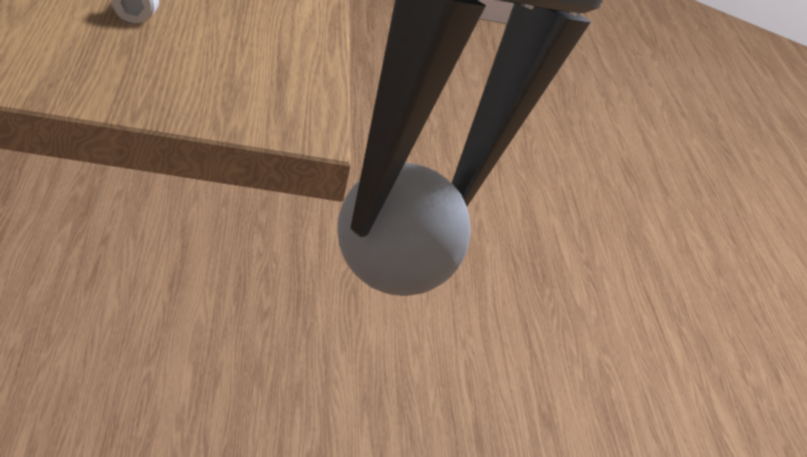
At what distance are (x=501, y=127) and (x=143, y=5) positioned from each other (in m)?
0.444

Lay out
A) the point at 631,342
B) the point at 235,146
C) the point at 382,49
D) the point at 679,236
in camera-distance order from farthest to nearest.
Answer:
the point at 382,49 > the point at 679,236 > the point at 631,342 > the point at 235,146

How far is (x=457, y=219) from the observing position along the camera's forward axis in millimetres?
504

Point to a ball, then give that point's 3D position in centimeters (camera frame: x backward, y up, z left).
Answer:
(408, 234), at (-49.3, -0.2, -0.2)

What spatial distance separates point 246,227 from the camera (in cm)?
206.0

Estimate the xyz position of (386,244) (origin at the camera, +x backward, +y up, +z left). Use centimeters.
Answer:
(-49.4, -0.6, 0.7)

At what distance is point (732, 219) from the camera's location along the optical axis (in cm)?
245.2

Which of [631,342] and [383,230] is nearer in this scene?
[383,230]

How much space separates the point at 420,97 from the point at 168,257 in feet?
5.019

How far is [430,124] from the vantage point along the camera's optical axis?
2539mm

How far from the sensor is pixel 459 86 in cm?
273.3

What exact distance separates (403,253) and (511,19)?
4.35 inches

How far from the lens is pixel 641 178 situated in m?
2.525

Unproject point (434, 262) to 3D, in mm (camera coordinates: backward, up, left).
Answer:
(-499, -14, -13)

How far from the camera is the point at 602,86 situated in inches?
114.32

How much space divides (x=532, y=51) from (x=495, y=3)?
103.52 inches

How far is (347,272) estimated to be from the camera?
2006 mm

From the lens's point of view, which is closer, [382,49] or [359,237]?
[359,237]
